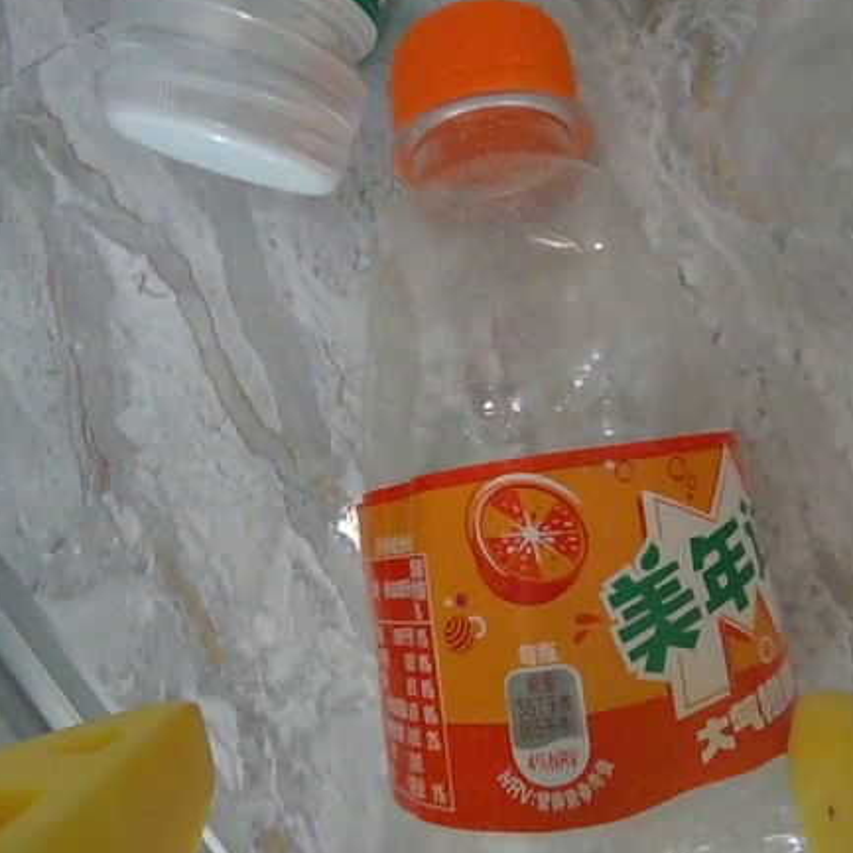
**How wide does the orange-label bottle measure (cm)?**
5.1 cm

